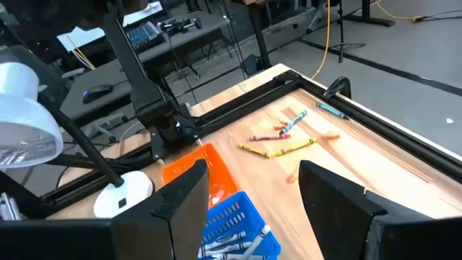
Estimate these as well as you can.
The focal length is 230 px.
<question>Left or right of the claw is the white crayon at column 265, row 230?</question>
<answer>right</answer>
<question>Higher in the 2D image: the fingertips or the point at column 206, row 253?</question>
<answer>the fingertips</answer>
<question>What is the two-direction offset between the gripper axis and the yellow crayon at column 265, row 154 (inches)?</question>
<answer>right by 2.0 in, down by 6.4 in</answer>
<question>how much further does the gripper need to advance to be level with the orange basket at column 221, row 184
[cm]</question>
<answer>about 29.3 cm</answer>
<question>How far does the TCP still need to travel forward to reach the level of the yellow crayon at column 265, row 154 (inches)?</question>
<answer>about 13.4 in</answer>
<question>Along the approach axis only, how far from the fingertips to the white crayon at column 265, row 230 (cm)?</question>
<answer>about 14.2 cm</answer>
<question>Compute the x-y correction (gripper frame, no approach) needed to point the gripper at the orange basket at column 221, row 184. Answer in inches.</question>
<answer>left by 1.5 in, down by 8.0 in</answer>
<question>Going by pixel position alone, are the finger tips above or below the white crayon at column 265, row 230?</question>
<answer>above</answer>
